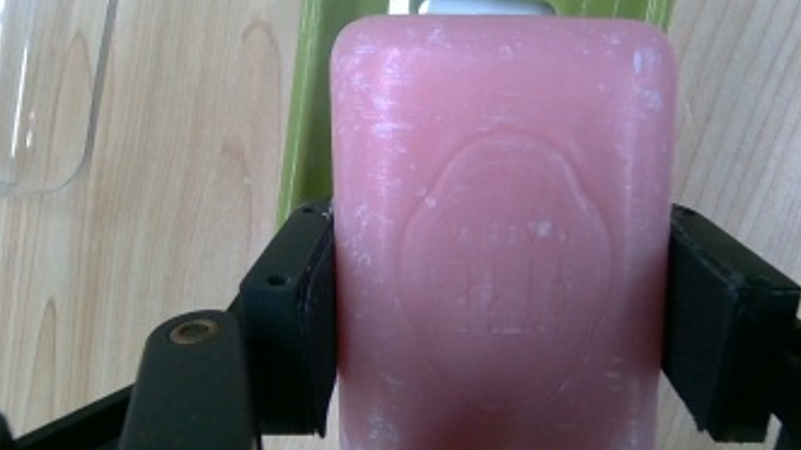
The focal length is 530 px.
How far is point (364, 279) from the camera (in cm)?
7.9
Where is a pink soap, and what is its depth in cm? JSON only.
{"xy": [504, 112], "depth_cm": 7.3}
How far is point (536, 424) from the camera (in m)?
0.08
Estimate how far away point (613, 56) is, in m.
0.07
